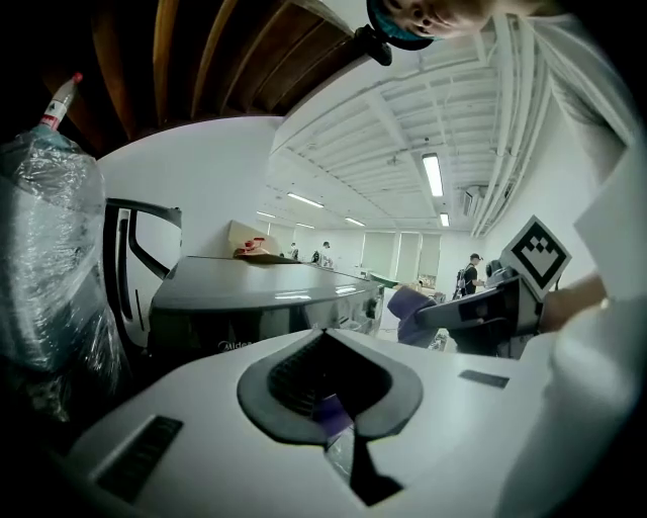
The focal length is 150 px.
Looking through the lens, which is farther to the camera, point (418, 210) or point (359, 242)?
point (359, 242)

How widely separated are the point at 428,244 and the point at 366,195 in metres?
3.111

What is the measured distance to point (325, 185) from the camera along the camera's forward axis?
343.5cm

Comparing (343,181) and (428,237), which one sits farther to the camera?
(428,237)

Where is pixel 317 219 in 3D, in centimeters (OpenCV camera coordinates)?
(-8.0, -132.8, 523.2)

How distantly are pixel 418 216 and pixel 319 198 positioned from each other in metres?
3.066

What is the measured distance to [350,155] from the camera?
2.221 metres

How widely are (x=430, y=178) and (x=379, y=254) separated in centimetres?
387.8

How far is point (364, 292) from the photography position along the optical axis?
38.4 cm

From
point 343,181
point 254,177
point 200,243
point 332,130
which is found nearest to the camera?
point 200,243

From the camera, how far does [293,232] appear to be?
18.961 feet

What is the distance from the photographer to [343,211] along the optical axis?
16.209 ft

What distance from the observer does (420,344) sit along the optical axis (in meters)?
0.160

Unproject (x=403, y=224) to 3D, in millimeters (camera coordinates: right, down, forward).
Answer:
(2884, -1138, 4827)

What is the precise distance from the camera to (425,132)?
1348mm

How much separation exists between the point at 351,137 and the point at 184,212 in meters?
2.202

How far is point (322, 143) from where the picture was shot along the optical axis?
79.52 inches
